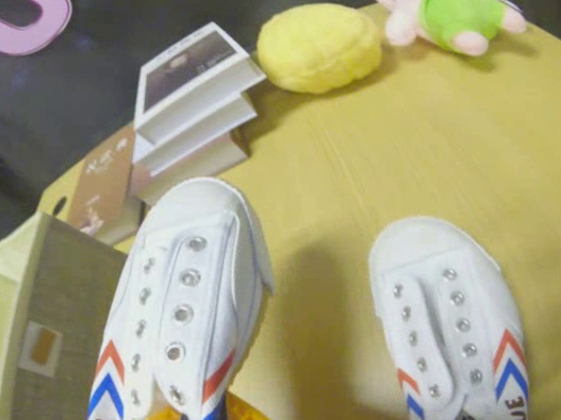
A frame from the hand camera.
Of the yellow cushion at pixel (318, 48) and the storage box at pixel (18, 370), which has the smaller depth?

The storage box, I think.

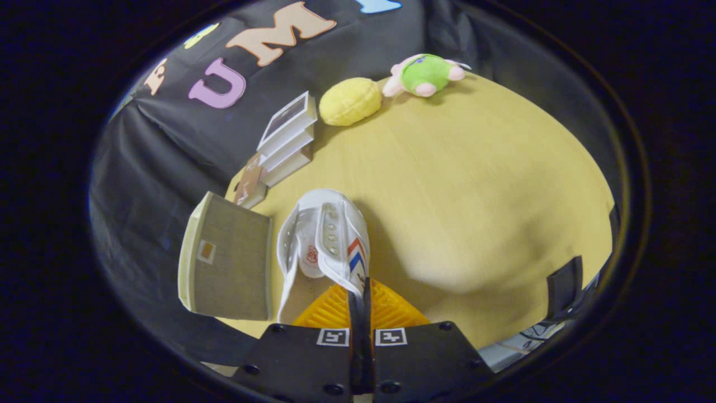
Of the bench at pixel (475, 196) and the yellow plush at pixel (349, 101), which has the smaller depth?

The bench, I think.

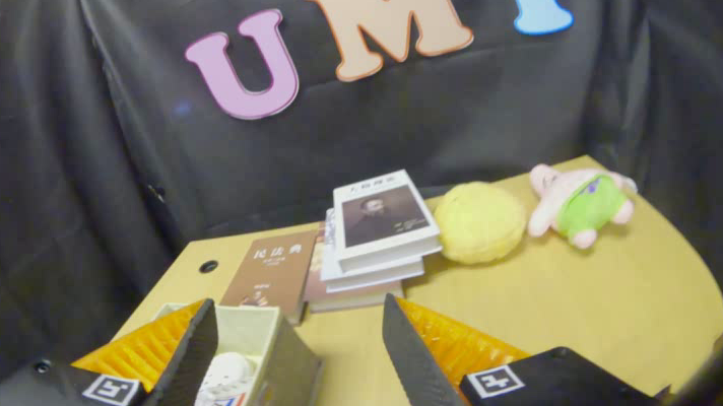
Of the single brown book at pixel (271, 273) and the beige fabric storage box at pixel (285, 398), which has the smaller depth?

The beige fabric storage box, I think.

